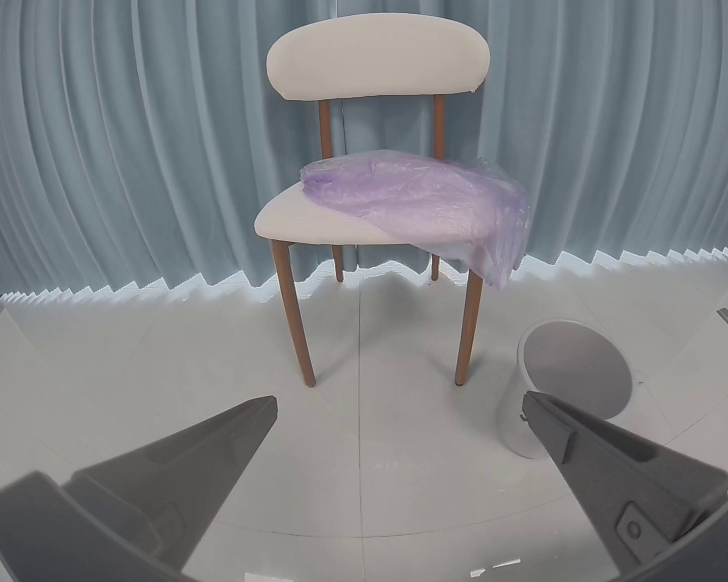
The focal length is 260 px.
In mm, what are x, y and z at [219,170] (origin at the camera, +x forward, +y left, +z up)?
(669, 424, 335)

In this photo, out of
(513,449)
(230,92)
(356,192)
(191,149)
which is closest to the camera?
(356,192)

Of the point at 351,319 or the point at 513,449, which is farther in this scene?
the point at 351,319

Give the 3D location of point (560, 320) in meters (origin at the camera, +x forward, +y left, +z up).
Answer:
(0.436, -0.384, -0.064)

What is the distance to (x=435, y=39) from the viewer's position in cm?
40.7

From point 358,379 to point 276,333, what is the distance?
30.1cm

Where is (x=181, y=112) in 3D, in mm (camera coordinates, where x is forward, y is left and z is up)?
(592, 551, 503)

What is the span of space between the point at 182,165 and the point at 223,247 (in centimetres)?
32.1

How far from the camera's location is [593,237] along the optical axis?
2.633ft

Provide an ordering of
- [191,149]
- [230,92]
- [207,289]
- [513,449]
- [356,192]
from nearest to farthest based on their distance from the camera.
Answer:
[356,192] < [513,449] < [230,92] < [191,149] < [207,289]

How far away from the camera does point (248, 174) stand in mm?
718

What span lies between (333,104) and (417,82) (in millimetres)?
231

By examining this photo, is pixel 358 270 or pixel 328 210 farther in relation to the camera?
pixel 358 270

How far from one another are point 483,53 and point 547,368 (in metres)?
0.708

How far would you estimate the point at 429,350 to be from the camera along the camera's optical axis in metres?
0.710

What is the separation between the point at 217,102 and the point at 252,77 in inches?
4.69

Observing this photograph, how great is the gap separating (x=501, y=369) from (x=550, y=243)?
561 mm

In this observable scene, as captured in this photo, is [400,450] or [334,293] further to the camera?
[334,293]

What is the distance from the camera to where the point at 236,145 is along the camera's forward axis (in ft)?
2.133

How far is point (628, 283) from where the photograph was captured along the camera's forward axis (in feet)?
2.582

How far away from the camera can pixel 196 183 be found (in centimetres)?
74.3

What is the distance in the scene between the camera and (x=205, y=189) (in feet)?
2.529

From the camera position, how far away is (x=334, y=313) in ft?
2.797
